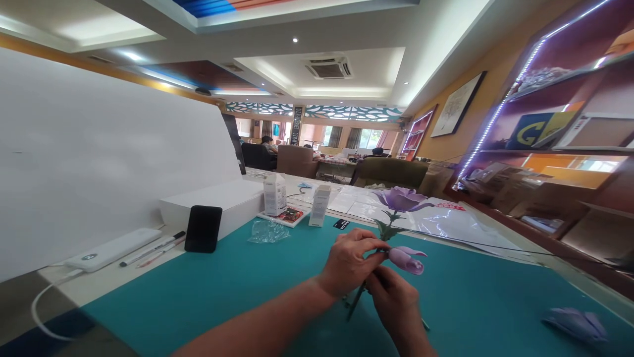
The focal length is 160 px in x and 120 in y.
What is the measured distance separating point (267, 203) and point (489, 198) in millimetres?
1365

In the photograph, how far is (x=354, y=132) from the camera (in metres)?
7.572

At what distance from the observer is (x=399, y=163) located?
1883 millimetres

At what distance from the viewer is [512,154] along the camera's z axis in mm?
1244

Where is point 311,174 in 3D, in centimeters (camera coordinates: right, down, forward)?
(-10.3, -12.9, 355.4)

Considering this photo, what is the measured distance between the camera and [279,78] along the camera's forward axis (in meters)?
4.965

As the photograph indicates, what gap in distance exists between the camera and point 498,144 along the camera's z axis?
1253 mm

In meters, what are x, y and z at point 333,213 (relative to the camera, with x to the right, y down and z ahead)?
(0.086, 0.224, 0.775)

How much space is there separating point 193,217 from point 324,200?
0.407 meters

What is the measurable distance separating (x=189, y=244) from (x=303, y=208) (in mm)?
452

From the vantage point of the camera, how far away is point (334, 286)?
0.743ft

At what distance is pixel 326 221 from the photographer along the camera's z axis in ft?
2.231

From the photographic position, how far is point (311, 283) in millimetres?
236

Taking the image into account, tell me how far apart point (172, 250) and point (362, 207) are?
2.683ft

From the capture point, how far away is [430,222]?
89.2 centimetres

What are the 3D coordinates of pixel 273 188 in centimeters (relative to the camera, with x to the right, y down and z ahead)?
(-16.9, 4.8, 62.5)
